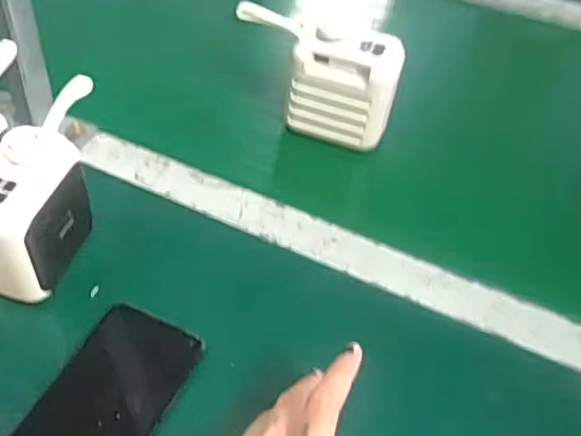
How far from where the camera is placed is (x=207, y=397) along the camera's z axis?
379mm

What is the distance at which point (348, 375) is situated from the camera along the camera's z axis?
0.331 m

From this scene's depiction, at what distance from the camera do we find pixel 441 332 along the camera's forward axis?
44.3 cm

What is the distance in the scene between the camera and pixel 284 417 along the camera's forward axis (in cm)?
32.5

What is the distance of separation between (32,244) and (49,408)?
0.102 meters

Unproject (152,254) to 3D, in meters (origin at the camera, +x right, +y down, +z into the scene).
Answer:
(-0.108, 0.029, 0.467)

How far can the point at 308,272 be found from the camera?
0.466 meters

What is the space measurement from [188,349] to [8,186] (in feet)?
0.509

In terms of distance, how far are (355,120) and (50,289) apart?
29.0cm

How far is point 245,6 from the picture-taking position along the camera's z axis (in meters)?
0.529

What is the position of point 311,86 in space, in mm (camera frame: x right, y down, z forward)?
(14, -111, 536)

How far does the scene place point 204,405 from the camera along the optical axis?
375 mm

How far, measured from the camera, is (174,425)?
0.365m

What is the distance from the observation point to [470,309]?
0.462 metres

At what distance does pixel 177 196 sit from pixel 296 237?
0.104 m

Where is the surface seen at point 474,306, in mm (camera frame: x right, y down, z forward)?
(131, 66, 464)
